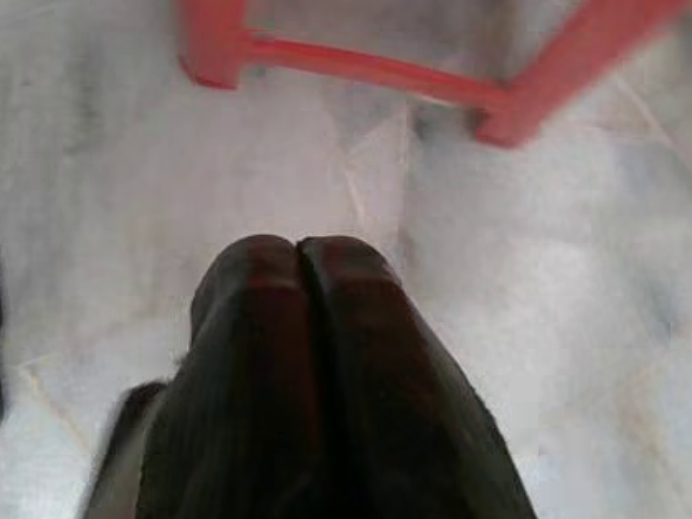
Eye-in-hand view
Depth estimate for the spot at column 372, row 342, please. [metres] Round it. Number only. 0.07
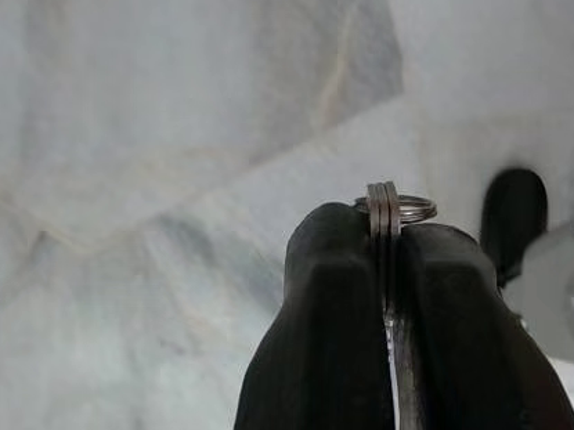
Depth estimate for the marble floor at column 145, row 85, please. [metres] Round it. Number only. 0.68
